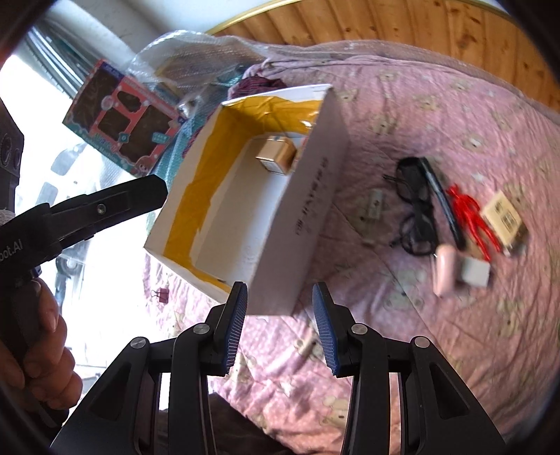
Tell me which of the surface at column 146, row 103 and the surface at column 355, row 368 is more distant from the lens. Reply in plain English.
The surface at column 146, row 103 is deeper.
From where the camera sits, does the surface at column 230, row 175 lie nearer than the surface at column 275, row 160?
No
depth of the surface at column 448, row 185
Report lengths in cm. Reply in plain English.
Maybe 23.6 centimetres.
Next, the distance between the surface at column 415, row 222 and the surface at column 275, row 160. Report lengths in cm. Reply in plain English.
Just about 23.1 centimetres.
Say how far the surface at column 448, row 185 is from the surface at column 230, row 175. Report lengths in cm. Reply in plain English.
Best guess: 39.4 centimetres.
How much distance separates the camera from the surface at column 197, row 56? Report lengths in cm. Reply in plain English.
It's roughly 52.2 centimetres from the lens.
